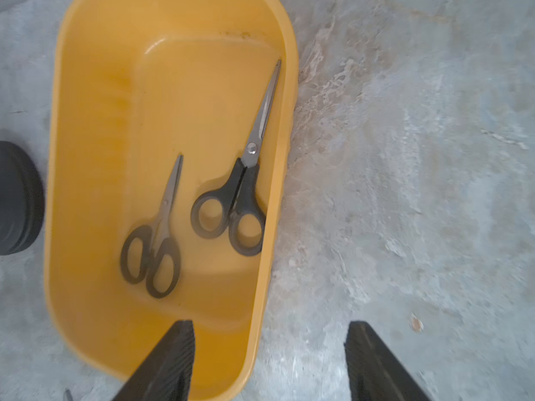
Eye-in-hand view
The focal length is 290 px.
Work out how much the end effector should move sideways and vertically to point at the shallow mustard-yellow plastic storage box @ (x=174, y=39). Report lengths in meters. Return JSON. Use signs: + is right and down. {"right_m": -0.082, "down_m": -0.071}
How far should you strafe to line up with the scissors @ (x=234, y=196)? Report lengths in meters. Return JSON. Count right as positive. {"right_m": -0.029}
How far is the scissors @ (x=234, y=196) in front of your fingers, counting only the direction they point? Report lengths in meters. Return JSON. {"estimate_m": 0.135}
